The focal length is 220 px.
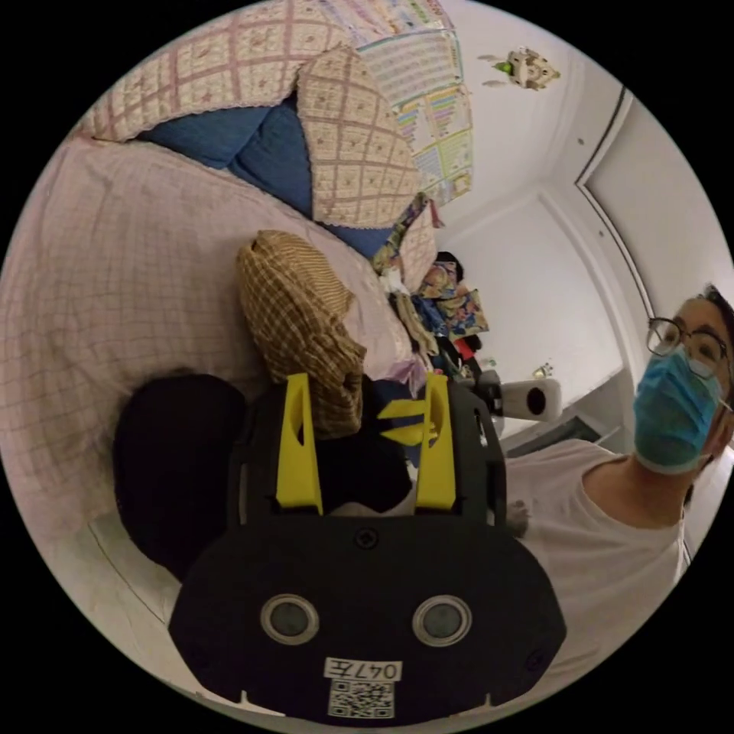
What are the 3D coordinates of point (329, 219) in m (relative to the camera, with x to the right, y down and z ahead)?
(-0.218, -0.847, 1.008)

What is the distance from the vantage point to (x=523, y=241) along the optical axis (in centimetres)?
245.6

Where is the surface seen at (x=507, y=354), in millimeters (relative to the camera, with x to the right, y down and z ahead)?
(2139, -278, 2922)

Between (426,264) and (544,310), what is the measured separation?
2.00 metres

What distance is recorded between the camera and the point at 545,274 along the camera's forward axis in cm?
243.0

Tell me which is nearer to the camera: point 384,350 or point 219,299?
point 219,299

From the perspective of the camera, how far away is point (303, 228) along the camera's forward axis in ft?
2.70

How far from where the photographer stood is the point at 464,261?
9.546ft

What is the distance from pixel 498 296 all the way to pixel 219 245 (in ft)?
11.40

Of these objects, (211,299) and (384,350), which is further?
(384,350)

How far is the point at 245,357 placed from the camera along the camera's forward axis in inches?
13.58

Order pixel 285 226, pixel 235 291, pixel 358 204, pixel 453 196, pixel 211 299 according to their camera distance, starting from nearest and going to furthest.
pixel 211 299, pixel 235 291, pixel 285 226, pixel 358 204, pixel 453 196

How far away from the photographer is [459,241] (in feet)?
9.39

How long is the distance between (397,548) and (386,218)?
173.0cm

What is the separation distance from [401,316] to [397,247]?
717 millimetres

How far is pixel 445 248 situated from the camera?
2.96 metres

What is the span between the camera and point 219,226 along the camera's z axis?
1.268 feet

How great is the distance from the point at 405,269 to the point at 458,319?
1.24 m

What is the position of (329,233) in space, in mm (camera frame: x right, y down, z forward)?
(-237, -840, 1132)

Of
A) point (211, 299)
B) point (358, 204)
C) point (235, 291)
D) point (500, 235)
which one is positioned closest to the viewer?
point (211, 299)

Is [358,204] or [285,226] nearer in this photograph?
[285,226]

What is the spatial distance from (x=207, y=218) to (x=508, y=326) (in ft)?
11.66

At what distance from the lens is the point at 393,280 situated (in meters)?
1.88
